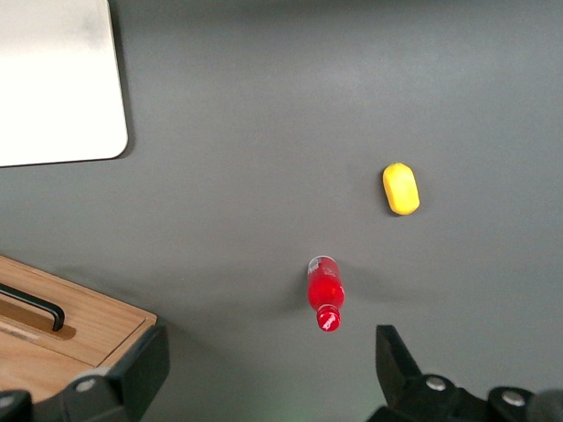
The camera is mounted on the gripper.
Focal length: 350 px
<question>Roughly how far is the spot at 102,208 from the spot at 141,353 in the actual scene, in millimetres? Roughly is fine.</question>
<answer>I get 557 mm.</answer>
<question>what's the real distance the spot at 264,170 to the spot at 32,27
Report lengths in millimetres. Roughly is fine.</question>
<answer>Roughly 430 mm.</answer>
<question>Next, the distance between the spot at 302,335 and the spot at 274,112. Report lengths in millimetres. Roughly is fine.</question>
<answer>roughly 391 mm</answer>
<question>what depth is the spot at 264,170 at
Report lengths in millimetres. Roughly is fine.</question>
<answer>I'd estimate 585 mm.</answer>
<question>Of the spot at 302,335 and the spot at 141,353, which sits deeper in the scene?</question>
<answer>Probably the spot at 302,335.</answer>
